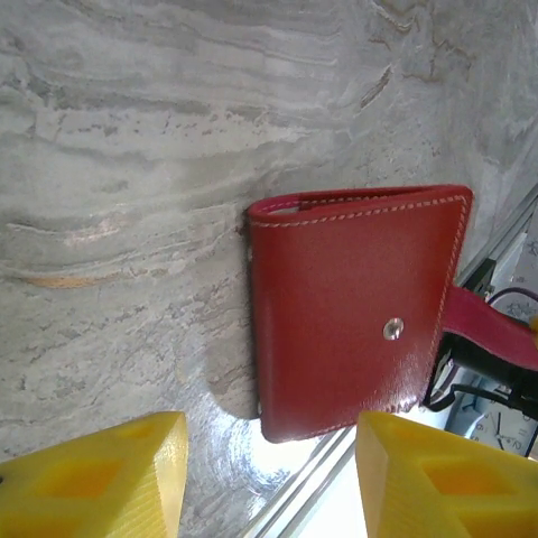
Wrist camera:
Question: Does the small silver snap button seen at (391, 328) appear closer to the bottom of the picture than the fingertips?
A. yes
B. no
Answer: B

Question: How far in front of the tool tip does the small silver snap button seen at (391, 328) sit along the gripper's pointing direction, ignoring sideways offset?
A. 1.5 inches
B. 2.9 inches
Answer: B

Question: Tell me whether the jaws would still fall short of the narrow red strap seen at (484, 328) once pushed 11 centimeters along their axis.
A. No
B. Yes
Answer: A

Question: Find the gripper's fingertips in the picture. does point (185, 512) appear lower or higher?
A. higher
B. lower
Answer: B

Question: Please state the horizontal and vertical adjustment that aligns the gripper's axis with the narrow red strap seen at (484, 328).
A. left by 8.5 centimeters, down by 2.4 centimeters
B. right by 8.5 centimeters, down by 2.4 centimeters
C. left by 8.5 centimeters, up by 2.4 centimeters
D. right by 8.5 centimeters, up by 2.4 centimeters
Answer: B

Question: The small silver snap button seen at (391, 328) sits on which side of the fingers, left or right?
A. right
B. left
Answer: A

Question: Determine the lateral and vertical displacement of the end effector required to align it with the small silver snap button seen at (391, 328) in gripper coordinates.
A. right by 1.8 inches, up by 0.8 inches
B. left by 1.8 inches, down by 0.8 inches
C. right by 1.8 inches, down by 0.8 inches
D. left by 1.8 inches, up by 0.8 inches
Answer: C

